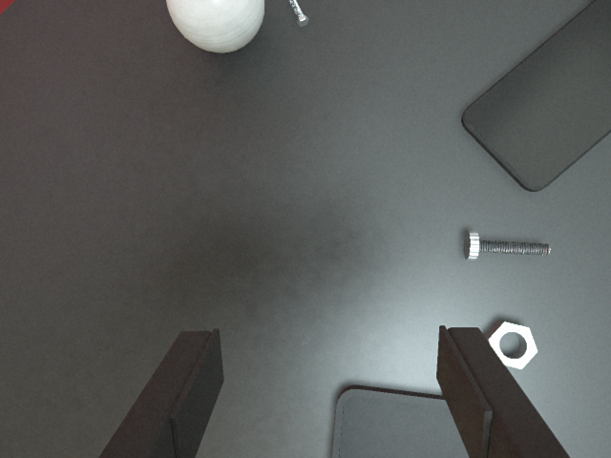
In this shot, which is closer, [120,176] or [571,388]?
[571,388]

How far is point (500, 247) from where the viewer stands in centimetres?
26.6

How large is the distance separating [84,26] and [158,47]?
6.7cm

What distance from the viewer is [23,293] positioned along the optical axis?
0.320 m

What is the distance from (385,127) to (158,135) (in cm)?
17.0

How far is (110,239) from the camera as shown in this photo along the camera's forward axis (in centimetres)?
31.7

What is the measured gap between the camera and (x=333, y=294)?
29.0cm

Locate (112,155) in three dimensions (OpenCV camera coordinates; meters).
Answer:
(-0.147, -0.056, 0.327)

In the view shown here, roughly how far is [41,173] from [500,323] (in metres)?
0.349

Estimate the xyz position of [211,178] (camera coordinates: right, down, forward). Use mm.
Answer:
(-69, -37, 313)

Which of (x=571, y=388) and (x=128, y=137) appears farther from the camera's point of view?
(x=128, y=137)

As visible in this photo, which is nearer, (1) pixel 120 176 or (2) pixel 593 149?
(2) pixel 593 149

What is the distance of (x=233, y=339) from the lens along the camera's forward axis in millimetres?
294

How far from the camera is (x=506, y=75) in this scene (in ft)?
0.943

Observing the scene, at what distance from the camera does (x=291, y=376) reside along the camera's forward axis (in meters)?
0.285

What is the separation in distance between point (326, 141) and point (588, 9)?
0.204 meters

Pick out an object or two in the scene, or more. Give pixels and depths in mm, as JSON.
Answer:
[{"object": "bolt", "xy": [500, 247], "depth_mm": 266}, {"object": "phone", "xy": [579, 87], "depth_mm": 279}, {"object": "ball", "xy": [218, 22], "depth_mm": 275}, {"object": "nut", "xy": [523, 347], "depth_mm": 261}]

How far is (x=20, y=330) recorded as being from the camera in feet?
1.036
